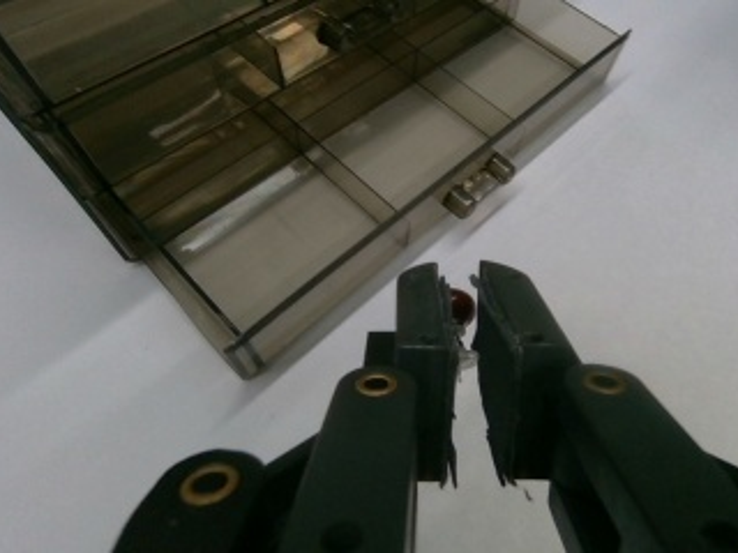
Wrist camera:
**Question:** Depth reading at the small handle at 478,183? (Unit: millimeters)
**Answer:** 198

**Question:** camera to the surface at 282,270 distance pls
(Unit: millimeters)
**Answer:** 197

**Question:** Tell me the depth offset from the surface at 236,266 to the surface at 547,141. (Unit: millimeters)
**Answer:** 34

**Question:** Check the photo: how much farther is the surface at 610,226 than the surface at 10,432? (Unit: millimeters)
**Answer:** 37

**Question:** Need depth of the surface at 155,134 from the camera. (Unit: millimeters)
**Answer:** 168

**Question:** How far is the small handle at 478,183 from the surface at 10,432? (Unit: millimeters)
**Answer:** 185

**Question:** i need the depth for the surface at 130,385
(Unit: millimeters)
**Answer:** 177

